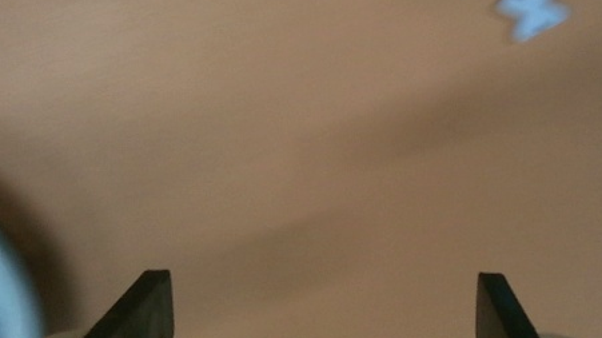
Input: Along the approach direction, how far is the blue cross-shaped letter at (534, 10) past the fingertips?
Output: about 3.8 inches
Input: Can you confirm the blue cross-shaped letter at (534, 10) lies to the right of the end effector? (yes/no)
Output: yes
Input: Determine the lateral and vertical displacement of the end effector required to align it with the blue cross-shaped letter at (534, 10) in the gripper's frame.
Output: right by 3.8 inches, up by 4.0 inches
